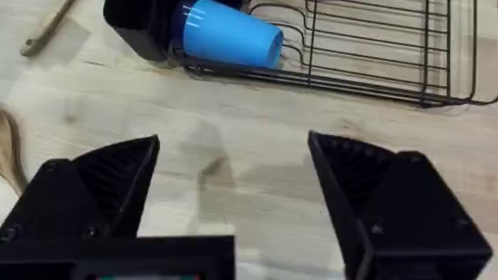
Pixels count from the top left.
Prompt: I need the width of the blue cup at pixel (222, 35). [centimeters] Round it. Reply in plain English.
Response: The breadth of the blue cup at pixel (222, 35) is about 6 cm.

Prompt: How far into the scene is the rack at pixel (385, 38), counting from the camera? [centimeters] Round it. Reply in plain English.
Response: From the viewpoint of this photo, the rack at pixel (385, 38) is 48 cm away.

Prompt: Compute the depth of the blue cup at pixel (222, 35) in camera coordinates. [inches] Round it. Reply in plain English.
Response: From the viewpoint of this photo, the blue cup at pixel (222, 35) is 15 in away.

